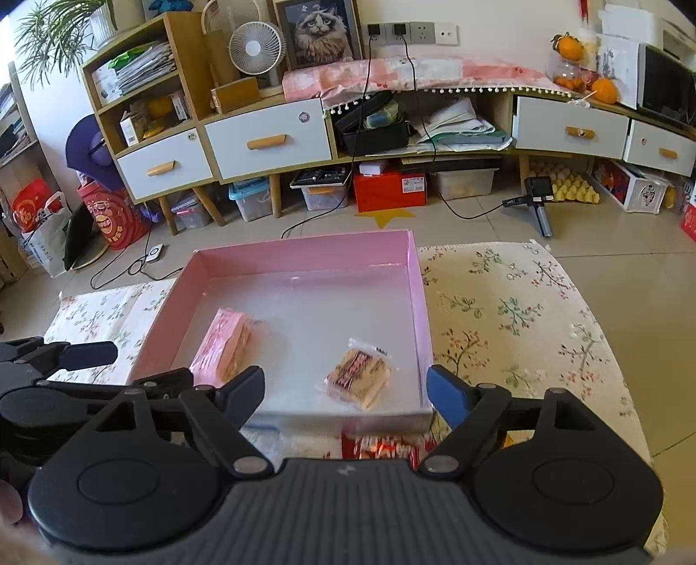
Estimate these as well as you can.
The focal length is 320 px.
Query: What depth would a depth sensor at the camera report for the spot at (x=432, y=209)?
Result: 99.1 cm
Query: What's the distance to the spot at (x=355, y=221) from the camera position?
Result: 101.6 cm
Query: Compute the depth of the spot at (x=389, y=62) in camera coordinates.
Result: 75.2 cm
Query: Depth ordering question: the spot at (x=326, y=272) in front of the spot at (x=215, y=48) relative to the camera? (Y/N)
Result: Y
